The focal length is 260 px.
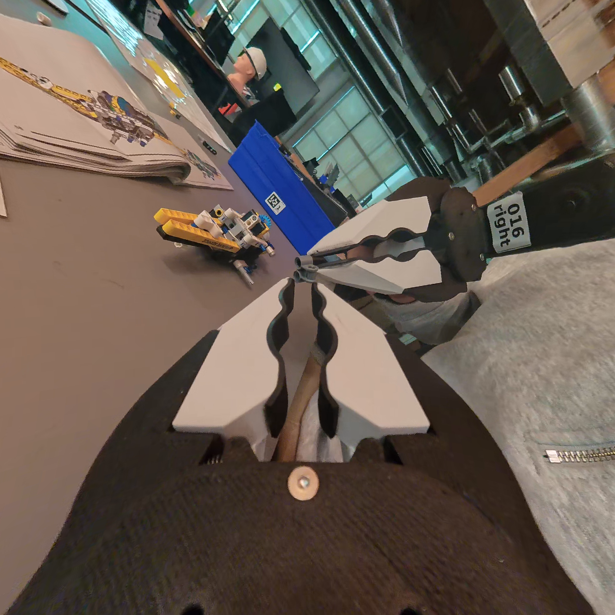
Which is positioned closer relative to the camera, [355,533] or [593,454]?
[355,533]

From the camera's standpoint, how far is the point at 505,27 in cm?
201.1

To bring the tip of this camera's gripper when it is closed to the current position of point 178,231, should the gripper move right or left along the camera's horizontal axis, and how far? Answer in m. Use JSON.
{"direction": "left", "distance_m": 0.089}

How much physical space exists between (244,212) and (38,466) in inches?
16.90

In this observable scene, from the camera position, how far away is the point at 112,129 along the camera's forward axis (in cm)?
23.1

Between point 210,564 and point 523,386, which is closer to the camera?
point 210,564

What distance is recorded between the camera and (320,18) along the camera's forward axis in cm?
479.9

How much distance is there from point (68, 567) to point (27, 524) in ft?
0.23

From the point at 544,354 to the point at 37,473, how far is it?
0.31 m

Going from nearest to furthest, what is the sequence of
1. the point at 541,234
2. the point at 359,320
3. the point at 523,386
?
the point at 359,320, the point at 541,234, the point at 523,386

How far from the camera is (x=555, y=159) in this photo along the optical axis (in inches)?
104.08

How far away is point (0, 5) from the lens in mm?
229

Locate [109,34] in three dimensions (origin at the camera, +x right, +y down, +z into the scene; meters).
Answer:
(-0.323, -0.445, 0.420)

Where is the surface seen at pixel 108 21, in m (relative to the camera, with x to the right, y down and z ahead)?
(-0.354, -0.509, 0.460)

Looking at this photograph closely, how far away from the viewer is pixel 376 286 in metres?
0.17

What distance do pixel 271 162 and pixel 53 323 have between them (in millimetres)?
528

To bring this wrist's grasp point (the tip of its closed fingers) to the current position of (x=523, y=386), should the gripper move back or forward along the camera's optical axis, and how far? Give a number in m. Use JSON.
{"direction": "forward", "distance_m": 0.047}

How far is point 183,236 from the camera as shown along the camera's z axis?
0.19 m

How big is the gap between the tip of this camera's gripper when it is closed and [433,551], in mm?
125

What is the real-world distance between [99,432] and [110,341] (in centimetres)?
4.7

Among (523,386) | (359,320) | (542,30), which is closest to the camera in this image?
(359,320)

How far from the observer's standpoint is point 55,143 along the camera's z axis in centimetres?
17.9

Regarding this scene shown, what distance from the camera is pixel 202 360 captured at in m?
0.08

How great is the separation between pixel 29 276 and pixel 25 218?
0.04 metres

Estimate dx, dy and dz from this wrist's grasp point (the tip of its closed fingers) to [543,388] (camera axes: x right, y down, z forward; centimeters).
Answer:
(17.2, 7.3, 3.5)

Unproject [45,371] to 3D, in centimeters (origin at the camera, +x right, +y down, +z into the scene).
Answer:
(-11.0, 2.7, 10.8)
